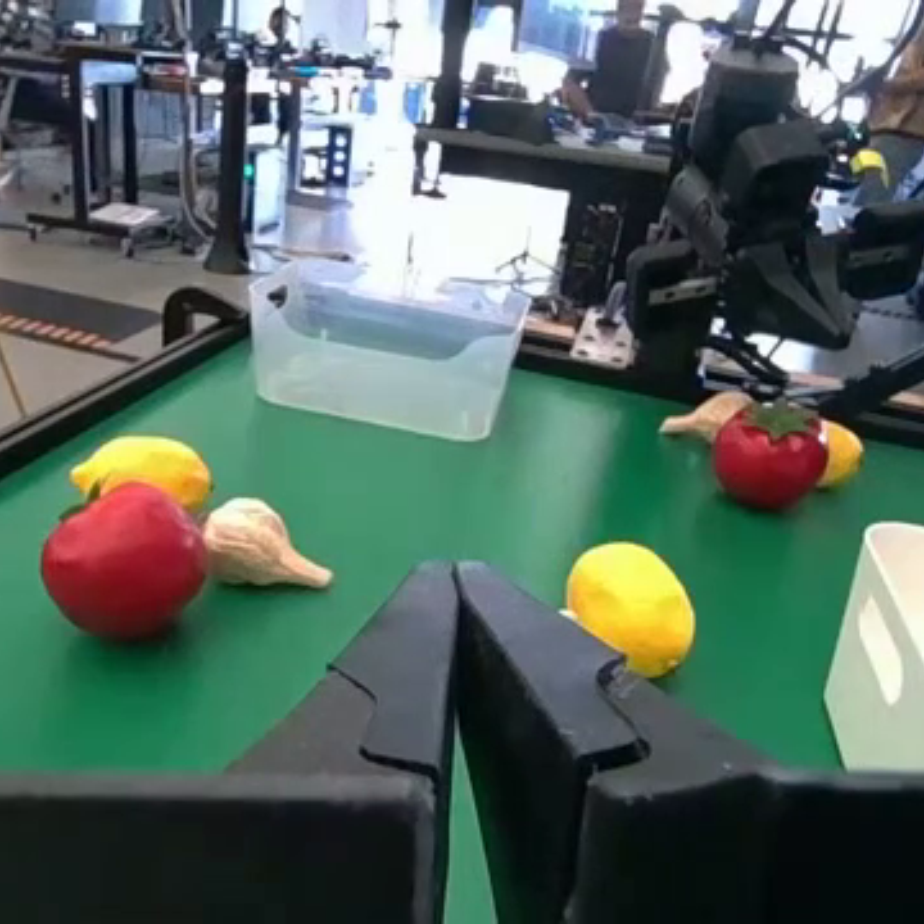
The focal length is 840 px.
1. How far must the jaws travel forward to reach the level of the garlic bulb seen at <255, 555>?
261 mm forward.
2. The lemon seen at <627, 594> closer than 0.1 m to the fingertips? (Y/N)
N
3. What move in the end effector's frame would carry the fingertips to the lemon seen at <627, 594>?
Shift 101 mm right, 121 mm down and 230 mm forward.
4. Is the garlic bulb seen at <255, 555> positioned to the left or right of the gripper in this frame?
Looks like left.
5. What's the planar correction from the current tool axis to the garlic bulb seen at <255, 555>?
Move 67 mm left and 118 mm down.
